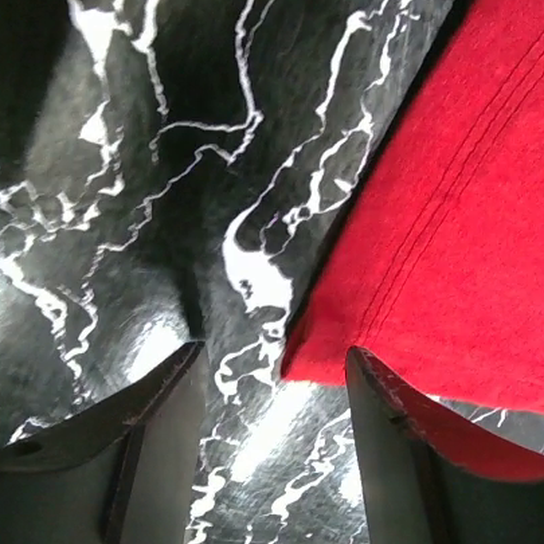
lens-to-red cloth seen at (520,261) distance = 15.0 cm.
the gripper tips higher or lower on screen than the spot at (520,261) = Lower.
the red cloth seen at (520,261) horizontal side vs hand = Right.
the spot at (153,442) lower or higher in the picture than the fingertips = Lower.
